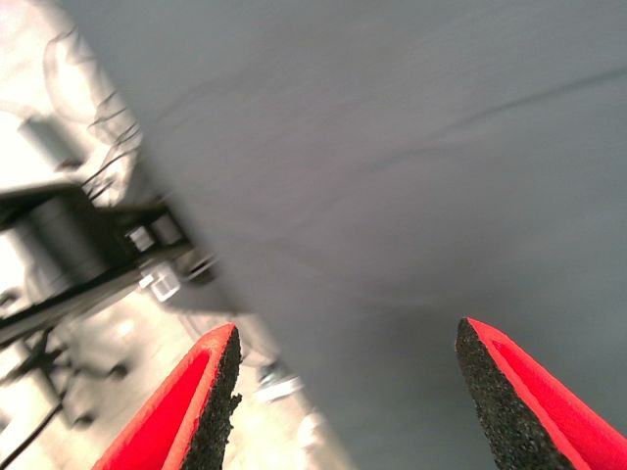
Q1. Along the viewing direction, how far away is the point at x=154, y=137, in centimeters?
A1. 27.6 cm, roughly.

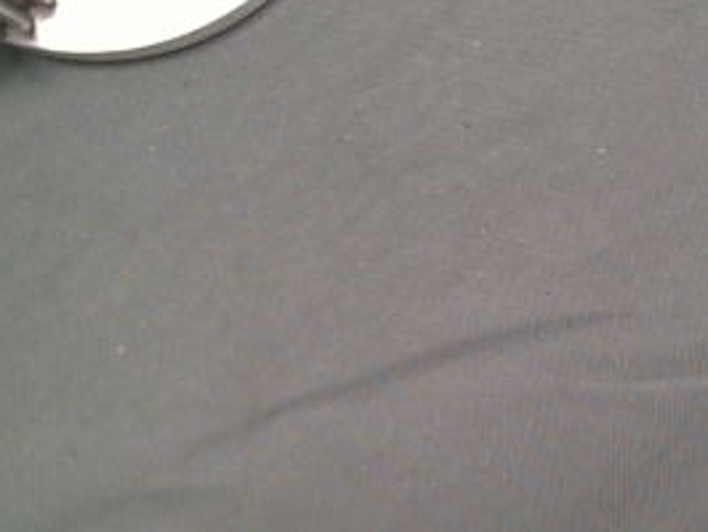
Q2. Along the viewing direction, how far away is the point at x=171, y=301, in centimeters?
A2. 27.1 cm, roughly.

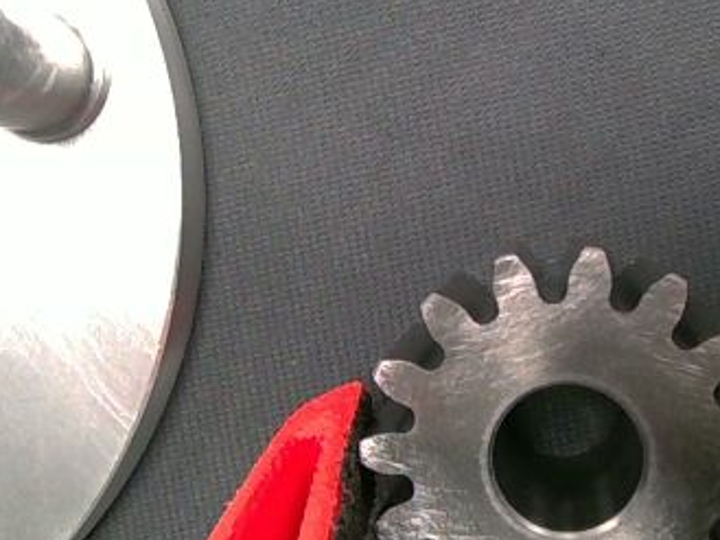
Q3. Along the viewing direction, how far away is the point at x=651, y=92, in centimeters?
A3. 10.1 cm, roughly.

